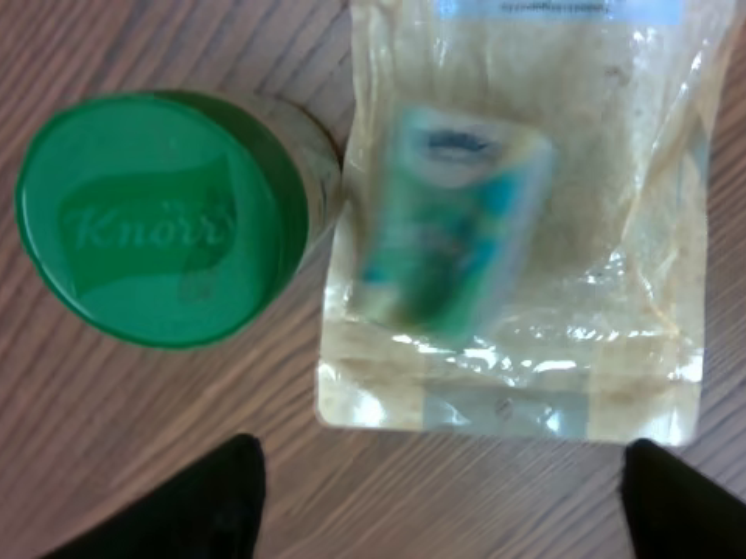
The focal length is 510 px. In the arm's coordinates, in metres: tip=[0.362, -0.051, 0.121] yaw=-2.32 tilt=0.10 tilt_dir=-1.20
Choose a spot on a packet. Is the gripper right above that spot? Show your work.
Packet: pixel (599, 72)
Where the gripper would land: (437, 276)
Offset right in the picture ≈ 0.054 m
Offset up in the picture ≈ 0.074 m
Picture right, in the arm's axes = (cos(yaw), sin(yaw)) = (cos(-2.32), sin(-2.32)) = (-0.681, -0.732)
Picture up, in the arm's axes = (-sin(yaw), cos(yaw)) = (0.732, -0.681)
Move = offset right × picture right + offset up × picture up = 0.054 × (-0.681, -0.732) + 0.074 × (0.732, -0.681) = (0.017, -0.090) m
Target = tip + move = (0.362, -0.051) + (0.017, -0.090) = (0.379, -0.141) m
Distance to move = √(0.017² + (-0.090)²) = 0.092 m
Lined up (within 0.02 m)? 0.092 ≥ 0.02, so no
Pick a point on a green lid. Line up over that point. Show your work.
Green lid: pixel (163, 201)
Where the gripper would land: (437, 276)
Offset right in the picture ≈ -0.067 m
Offset up in the picture ≈ 0.041 m
Picture right, in the arm's axes = (cos(yaw), sin(yaw)) = (cos(-2.32), sin(-2.32)) = (-0.681, -0.732)
Picture up, in the arm's axes = (-sin(yaw), cos(yaw)) = (0.732, -0.681)
Move = offset right × picture right + offset up × picture up = -0.067 × (-0.681, -0.732) + 0.041 × (0.732, -0.681) = (0.076, 0.021) m
Target = tip + move = (0.362, -0.051) + (0.076, 0.021) = (0.438, -0.030) m
Distance to move = √(0.076² + 0.021²) = 0.079 m
Already lined up (within 0.02 m)? 0.079 ≥ 0.02, so no
